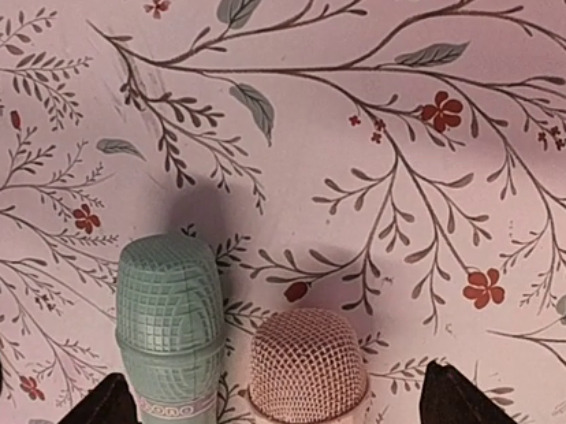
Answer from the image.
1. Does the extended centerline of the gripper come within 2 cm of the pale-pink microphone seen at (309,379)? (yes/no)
no
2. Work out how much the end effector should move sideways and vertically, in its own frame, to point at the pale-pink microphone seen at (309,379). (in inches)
Shift 0.4 in right and 1.8 in down.
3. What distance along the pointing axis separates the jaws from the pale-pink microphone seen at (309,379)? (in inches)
Estimated 1.6 in.
